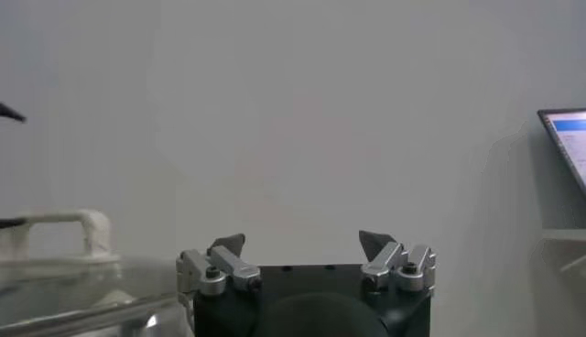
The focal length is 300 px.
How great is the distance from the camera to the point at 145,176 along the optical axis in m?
0.67

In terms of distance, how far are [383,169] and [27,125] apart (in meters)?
0.80

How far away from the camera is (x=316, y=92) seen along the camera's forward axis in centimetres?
66.6

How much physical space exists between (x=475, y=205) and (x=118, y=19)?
903mm

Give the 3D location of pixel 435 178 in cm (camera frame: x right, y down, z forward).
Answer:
(29.7, 0.9, 63.7)

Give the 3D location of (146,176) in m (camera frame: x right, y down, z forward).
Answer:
(-0.333, 0.005, 0.670)

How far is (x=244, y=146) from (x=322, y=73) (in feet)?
0.78

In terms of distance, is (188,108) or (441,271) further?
(188,108)

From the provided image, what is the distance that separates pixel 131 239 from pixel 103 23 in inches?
19.96

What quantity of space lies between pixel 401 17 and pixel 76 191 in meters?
0.82

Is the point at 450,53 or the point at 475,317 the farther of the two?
the point at 450,53

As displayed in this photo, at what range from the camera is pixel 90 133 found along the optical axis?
0.68m

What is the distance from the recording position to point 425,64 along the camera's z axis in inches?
26.39

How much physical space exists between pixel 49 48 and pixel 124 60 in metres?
0.18

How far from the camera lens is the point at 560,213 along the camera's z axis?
0.62m

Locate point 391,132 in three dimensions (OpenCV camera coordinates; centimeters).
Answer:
(20.9, -9.0, 65.2)

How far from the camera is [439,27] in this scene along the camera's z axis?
68.2cm

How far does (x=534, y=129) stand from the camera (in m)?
0.66

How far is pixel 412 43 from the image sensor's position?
676 millimetres

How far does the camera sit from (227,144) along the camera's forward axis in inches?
26.63
